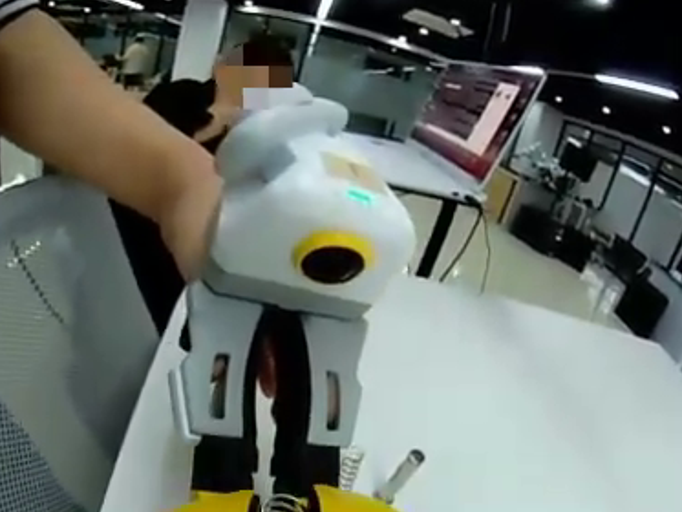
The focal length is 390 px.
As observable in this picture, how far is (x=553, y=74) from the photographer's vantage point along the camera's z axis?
180.46 inches

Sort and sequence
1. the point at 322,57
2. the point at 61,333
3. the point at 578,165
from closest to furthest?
the point at 61,333, the point at 578,165, the point at 322,57

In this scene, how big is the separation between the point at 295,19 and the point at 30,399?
6.179m

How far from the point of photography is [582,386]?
0.485m

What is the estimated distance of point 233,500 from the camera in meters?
0.087

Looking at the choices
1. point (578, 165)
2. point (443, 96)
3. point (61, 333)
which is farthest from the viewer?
point (578, 165)

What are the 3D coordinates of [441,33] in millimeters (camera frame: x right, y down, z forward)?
(1590, -3278, 4897)

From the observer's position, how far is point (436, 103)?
2.648 feet

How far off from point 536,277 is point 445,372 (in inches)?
149.43

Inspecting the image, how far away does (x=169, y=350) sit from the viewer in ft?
1.046

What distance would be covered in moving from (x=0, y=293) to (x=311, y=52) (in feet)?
19.515

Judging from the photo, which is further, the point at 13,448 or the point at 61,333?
the point at 61,333

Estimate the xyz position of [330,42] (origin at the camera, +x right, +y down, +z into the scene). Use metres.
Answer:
(-0.018, -3.222, 5.228)

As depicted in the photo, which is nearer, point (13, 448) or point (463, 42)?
point (13, 448)

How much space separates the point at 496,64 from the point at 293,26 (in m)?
5.567

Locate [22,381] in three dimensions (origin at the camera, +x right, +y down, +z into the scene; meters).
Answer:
(-0.190, 0.069, 0.166)

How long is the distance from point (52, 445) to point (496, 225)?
5.308m

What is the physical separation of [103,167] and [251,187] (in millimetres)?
132

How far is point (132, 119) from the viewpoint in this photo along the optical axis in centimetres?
20.3

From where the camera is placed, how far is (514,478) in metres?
0.295

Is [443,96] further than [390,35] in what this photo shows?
No

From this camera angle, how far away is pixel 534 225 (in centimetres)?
470.3

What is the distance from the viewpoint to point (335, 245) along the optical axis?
129 millimetres
